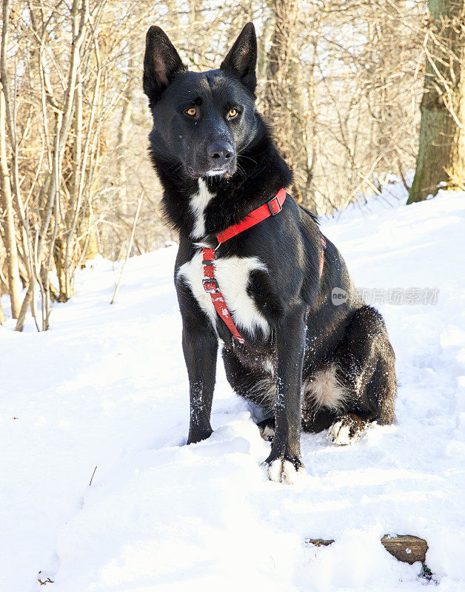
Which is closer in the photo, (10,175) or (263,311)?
(263,311)

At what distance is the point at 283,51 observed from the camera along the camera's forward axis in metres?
7.75

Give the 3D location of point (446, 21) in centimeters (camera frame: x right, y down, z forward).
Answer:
(271, -349, 631)

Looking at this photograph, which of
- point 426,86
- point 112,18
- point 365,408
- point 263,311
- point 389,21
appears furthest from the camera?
point 389,21

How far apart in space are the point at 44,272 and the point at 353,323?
2876 millimetres

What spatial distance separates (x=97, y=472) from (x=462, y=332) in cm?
235

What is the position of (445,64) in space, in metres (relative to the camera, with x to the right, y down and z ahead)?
(2.70, -2.93, 6.30)

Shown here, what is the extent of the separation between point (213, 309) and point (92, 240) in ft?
19.7

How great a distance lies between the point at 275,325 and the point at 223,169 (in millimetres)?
674

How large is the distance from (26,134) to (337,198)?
11.8m

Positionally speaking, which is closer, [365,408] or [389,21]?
[365,408]

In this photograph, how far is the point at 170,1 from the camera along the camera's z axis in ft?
27.1

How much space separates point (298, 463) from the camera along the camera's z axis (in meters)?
1.94

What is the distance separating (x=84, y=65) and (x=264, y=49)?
611cm

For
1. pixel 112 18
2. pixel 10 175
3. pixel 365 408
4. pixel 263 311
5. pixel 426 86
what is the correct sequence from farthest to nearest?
pixel 426 86
pixel 112 18
pixel 10 175
pixel 365 408
pixel 263 311

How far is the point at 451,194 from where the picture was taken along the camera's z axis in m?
6.02

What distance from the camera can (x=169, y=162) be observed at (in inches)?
90.6

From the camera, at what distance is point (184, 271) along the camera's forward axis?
2.17 m

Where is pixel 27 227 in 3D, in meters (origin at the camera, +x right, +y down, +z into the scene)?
(-1.62, -0.54, 3.93)

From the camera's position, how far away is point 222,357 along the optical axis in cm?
266

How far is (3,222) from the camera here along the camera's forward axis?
4172 millimetres

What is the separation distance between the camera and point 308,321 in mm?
2350

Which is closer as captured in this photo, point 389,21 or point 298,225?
point 298,225
